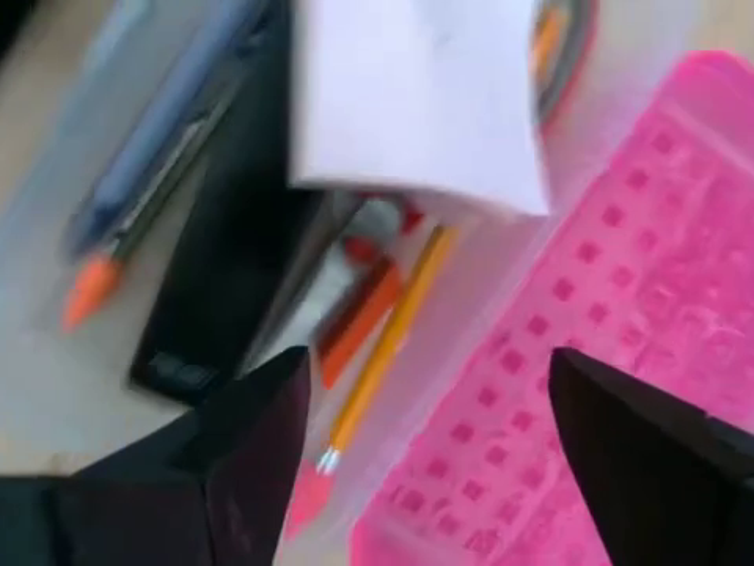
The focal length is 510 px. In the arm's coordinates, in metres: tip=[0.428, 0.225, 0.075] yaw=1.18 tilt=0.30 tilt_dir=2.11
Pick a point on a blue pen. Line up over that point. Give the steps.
Blue pen: at (223, 33)
Going straight down, the gripper lands at: (382, 316)
Gap right in the picture ≈ -0.049 m
Gap up in the picture ≈ 0.091 m
Picture right, in the arm's axes = (cos(yaw), sin(yaw)) = (cos(1.18), sin(1.18)) = (0.381, 0.925)
Picture up, in the arm's axes = (-sin(yaw), cos(yaw)) = (-0.925, 0.381)
Move = gap right * picture right + gap up * picture up = -0.049 * (0.381, 0.925) + 0.091 * (-0.925, 0.381) = (-0.103, -0.011) m
Goal = tip + move = (0.428, 0.225) + (-0.103, -0.011) = (0.325, 0.214) m
Length of the move = sqrt((-0.103)^2 + (-0.011)^2) = 0.104 m
Lined up before the move (within 0.02 m)? 0.104 >= 0.02, so no
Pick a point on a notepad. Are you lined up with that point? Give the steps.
Notepad: at (412, 87)
Going straight down, the gripper lands at: (382, 316)
Gap right in the picture ≈ 0.000 m
Gap up in the picture ≈ 0.064 m
Picture right, in the arm's axes = (cos(yaw), sin(yaw)) = (cos(1.18), sin(1.18)) = (0.381, 0.925)
Picture up, in the arm's axes = (-sin(yaw), cos(yaw)) = (-0.925, 0.381)
Move = gap right * picture right + gap up * picture up = 0.000 * (0.381, 0.925) + 0.064 * (-0.925, 0.381) = (-0.059, 0.024) m
Goal = tip + move = (0.428, 0.225) + (-0.059, 0.024) = (0.369, 0.249) m
Length of the move = sqrt((-0.059)^2 + 0.024^2) = 0.064 m
Lined up (within 0.02 m)? 0.064 >= 0.02, so no
